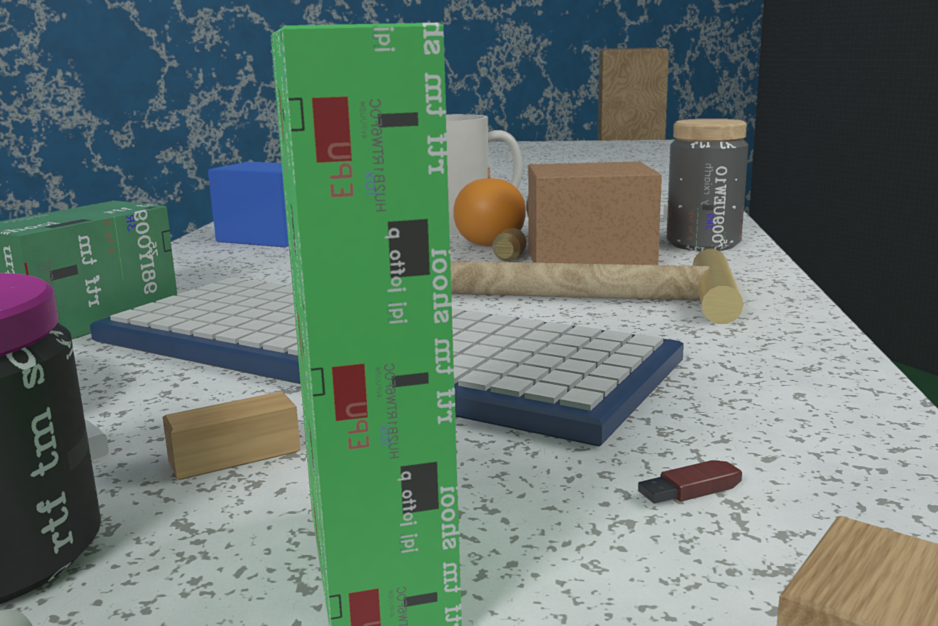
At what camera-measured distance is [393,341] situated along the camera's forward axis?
248 millimetres

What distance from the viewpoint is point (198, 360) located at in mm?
533

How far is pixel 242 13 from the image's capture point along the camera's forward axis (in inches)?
99.40

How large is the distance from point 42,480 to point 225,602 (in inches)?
2.99

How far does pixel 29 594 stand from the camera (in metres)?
0.31

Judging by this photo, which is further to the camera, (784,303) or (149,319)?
(784,303)

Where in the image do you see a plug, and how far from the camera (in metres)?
[509, 244], 0.758 metres

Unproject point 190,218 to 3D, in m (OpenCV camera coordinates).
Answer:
(-0.826, -0.281, 2.599)

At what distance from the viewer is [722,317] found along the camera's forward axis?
58.4 centimetres

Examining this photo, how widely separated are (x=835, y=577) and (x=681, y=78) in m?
3.30

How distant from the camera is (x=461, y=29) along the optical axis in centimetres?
284.8

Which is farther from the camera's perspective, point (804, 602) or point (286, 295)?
point (286, 295)

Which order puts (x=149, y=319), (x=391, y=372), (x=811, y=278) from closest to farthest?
1. (x=391, y=372)
2. (x=149, y=319)
3. (x=811, y=278)

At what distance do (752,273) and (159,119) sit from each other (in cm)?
216.0

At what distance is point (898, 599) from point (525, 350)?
0.29m

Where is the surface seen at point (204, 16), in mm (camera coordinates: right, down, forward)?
(-747, -838, 2481)

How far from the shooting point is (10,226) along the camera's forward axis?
573 mm

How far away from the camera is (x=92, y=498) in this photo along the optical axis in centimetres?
33.3
